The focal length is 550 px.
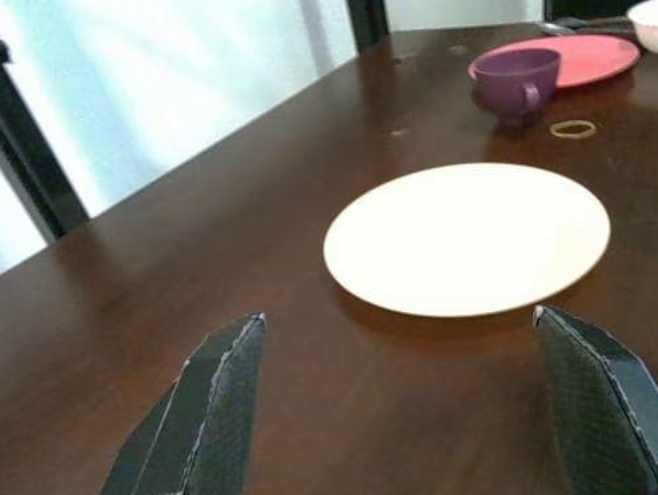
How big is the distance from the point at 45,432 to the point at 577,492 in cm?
33.6

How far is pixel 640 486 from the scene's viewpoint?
6.8 cm

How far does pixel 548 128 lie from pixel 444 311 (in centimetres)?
30.9

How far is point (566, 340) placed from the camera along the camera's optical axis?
3.76 inches

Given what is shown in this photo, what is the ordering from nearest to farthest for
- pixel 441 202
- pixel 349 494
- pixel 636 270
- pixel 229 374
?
1. pixel 229 374
2. pixel 349 494
3. pixel 636 270
4. pixel 441 202

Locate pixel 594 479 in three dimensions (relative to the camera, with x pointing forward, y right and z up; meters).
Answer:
(0.081, 0.040, -0.035)

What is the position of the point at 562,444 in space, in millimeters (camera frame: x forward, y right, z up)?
(95, 42, -35)

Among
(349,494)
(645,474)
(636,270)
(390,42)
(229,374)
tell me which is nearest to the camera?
(645,474)

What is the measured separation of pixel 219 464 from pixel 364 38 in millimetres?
1239

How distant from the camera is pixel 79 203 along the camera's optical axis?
70.9 centimetres

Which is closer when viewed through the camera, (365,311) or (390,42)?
(365,311)

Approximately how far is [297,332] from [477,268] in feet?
0.436

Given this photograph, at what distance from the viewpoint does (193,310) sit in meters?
0.415

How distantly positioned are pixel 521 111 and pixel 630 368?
522 mm

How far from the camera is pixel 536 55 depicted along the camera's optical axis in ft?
1.963

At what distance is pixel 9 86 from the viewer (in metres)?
0.626

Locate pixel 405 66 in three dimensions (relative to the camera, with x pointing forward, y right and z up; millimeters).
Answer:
(876, 123, 291)

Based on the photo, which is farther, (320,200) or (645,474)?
(320,200)

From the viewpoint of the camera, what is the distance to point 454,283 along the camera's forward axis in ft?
1.217

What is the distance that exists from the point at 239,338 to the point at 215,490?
0.027 metres

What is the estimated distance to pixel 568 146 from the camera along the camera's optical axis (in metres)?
0.509

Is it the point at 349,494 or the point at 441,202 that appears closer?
the point at 349,494

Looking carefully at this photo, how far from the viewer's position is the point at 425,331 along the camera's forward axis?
0.338m
